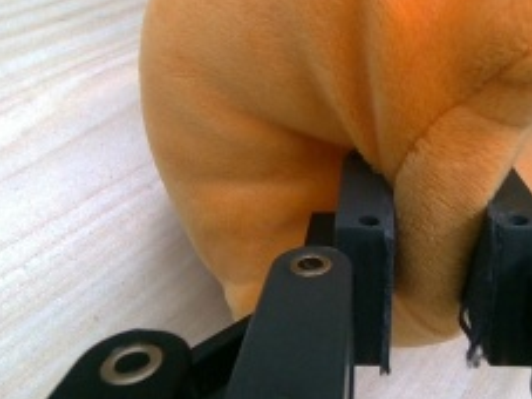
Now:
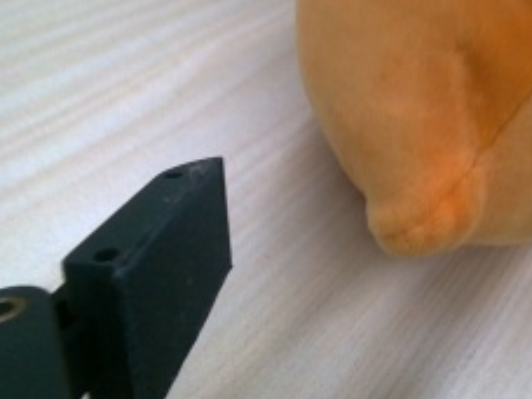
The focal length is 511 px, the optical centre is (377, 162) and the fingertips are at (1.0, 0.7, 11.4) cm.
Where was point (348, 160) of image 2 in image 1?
[192, 232]
